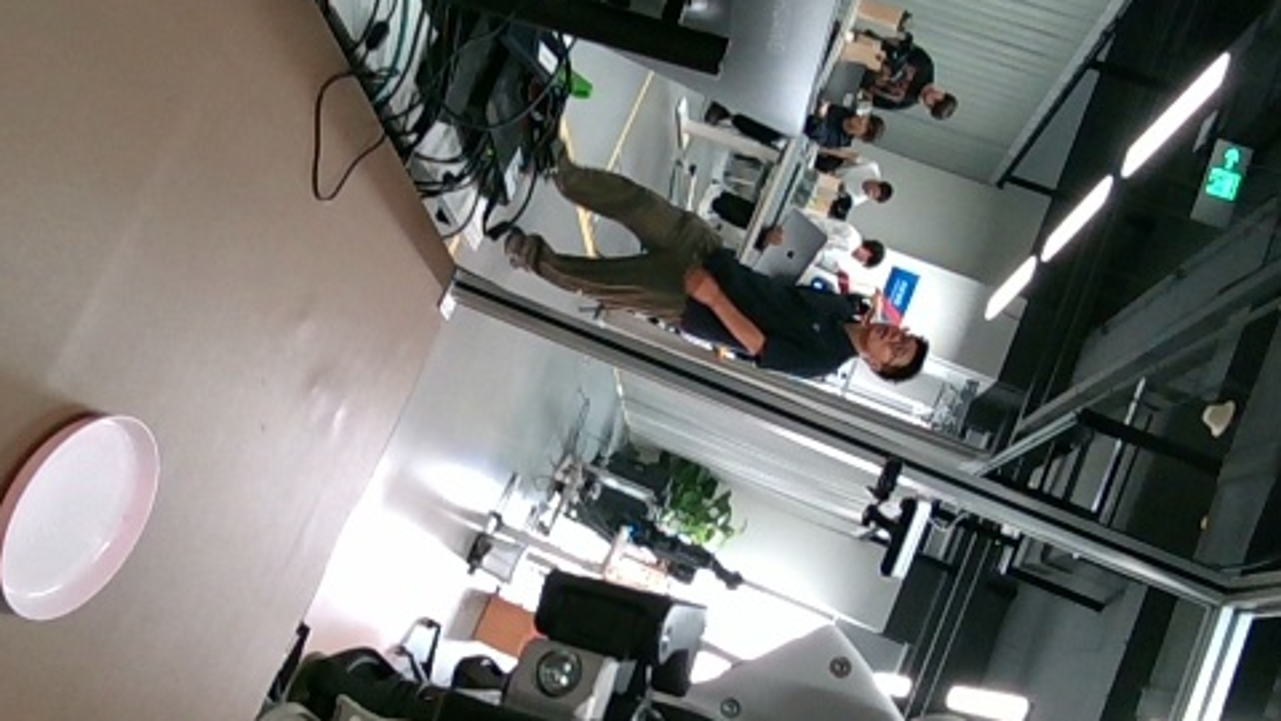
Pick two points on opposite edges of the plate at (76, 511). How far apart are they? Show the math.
True size ≈ 17.9 cm
Opposite edges: (23, 615), (122, 417)
Size in the image = √((122 - 23)² + (615 - 417)²) = 221 px
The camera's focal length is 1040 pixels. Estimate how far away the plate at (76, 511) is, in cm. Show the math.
Depth = focal length · true size / size in the image = 1040 · 17.9 / 221 = 84.2 cm
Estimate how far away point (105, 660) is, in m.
1.01
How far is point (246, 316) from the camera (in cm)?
101.2
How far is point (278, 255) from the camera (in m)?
1.03
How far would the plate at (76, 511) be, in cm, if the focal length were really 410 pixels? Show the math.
Depth = focal length · true size / size in the image = 410 · 17.9 / 221 = 33.2 cm
